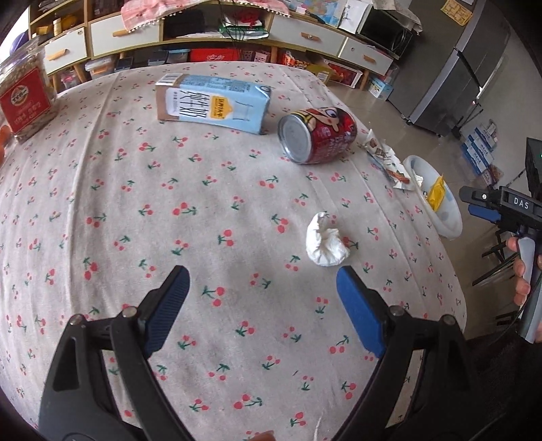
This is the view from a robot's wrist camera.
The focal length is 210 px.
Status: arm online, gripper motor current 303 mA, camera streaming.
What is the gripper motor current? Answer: The gripper motor current is 303 mA.
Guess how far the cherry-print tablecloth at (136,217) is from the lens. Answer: Around 144 mm.
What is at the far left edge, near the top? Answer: A clear jar with a red label
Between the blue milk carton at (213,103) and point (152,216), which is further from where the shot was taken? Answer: Probably the blue milk carton at (213,103).
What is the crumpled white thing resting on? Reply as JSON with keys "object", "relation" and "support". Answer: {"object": "crumpled white thing", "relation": "on", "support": "cherry-print tablecloth"}
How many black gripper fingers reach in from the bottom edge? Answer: There are two black gripper fingers.
